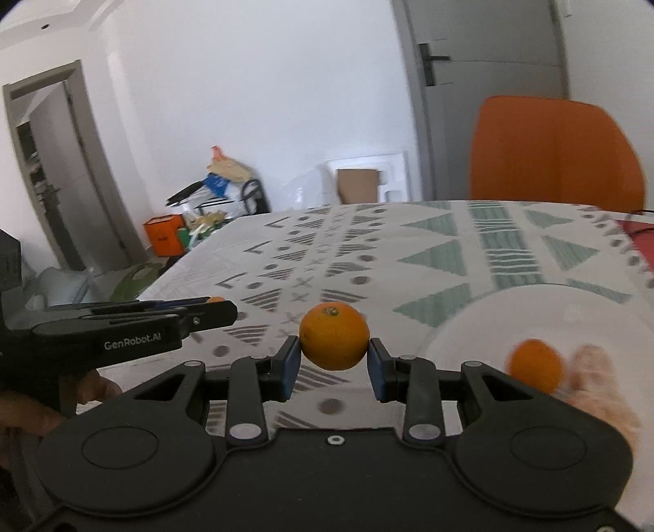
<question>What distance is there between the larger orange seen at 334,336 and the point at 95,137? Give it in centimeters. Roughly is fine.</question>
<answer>291 centimeters</answer>
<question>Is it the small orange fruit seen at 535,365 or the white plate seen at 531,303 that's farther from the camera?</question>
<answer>the white plate</answer>
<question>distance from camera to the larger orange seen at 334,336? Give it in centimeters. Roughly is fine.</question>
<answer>13 centimeters</answer>
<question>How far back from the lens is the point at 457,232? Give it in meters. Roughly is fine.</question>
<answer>0.37 meters</answer>
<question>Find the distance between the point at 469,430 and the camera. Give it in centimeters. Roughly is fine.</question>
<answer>5 centimeters</answer>
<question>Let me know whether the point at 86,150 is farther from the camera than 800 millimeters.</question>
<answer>yes</answer>
